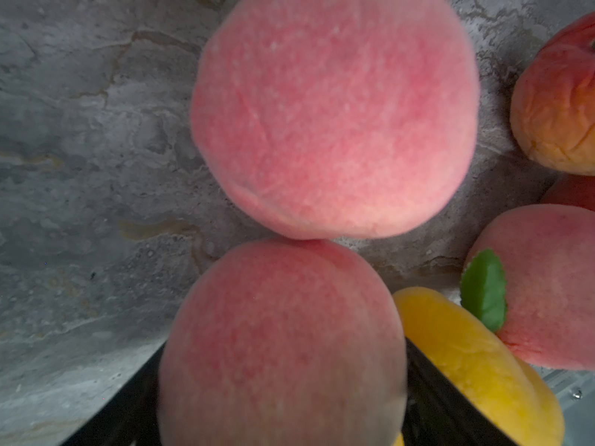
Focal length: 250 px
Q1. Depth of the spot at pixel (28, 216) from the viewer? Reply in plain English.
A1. The spot at pixel (28, 216) sits 3.5 in from the camera.

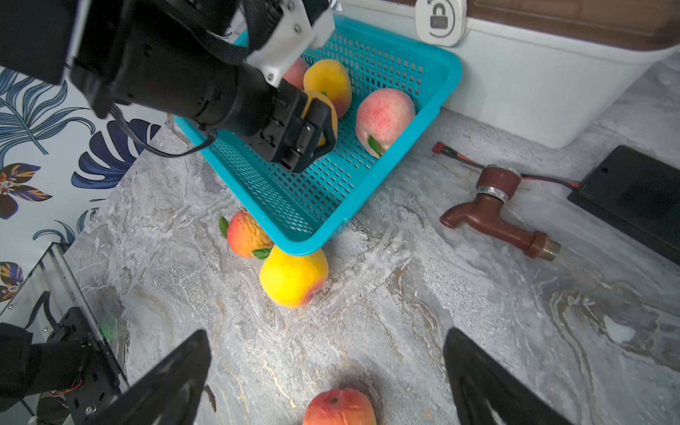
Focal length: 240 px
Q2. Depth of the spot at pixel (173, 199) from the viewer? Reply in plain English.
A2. The spot at pixel (173, 199) sits 18.6 in from the camera.

